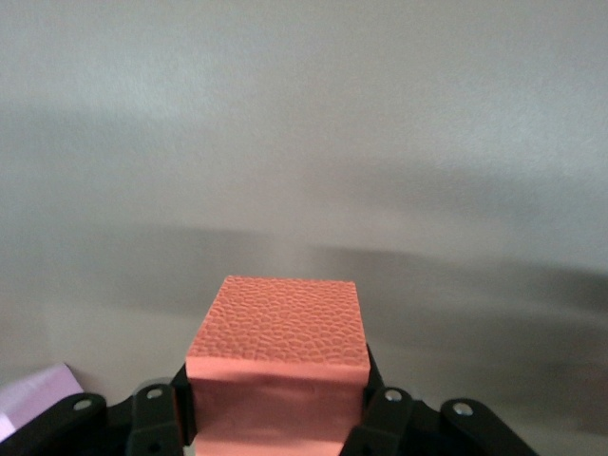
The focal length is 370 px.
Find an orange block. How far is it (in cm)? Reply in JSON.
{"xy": [277, 360], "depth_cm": 12.0}
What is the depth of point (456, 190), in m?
0.27
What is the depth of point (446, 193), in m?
0.27
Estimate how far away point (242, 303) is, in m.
0.15
